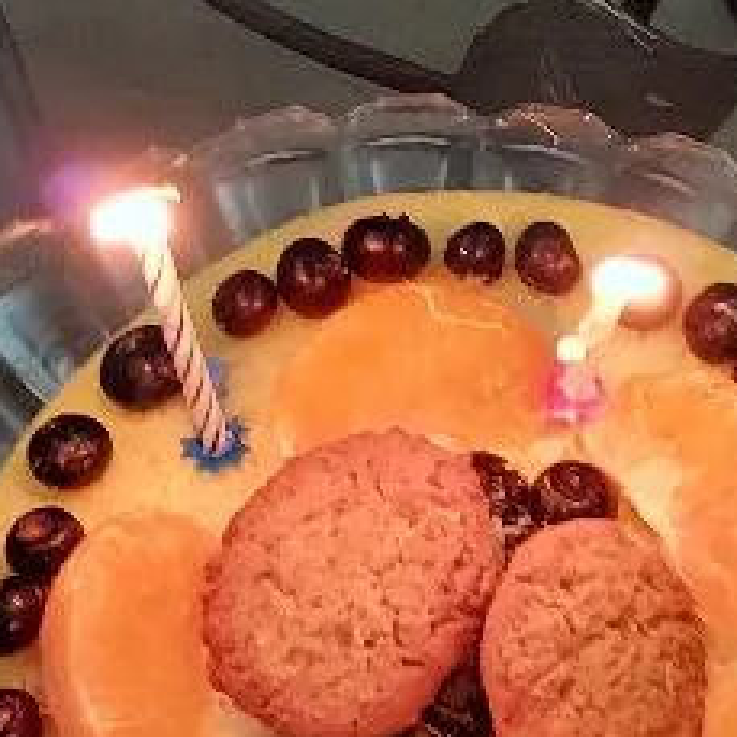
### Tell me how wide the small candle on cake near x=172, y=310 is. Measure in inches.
around 0.2 inches

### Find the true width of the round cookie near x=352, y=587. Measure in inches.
around 2.0 inches

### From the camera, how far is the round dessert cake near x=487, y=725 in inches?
around 22.2 inches

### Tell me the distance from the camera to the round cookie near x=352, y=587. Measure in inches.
around 21.3 inches

